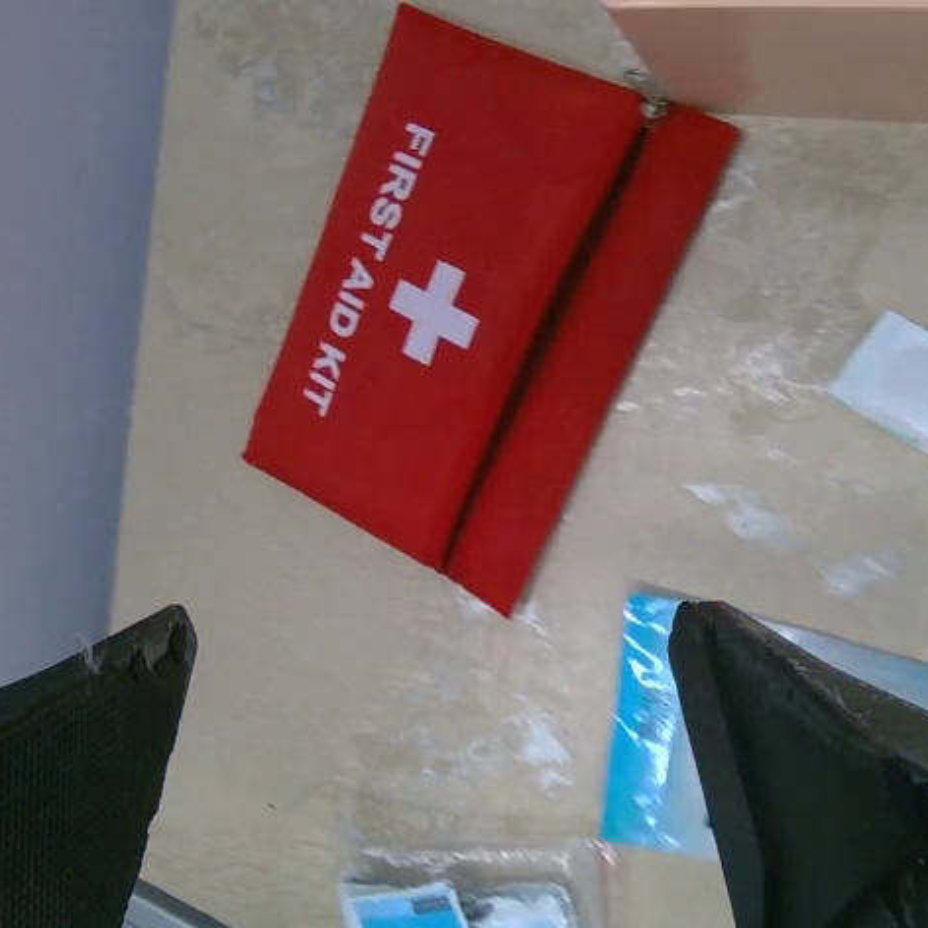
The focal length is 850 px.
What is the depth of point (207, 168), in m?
0.366
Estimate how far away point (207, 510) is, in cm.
38.8
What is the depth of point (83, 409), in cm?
41.0
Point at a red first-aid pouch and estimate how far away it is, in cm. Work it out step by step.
Pixel: (525, 191)
Endpoints: (395, 545), (569, 68)
Span in the image = sqrt((569 - 395)^2 + (545 - 68)^2) = 508 px
Real span ≈ 17.9 cm
Depth = focal length * real span / span in the image = 850 * 17.9 / 508 = 30.0 cm
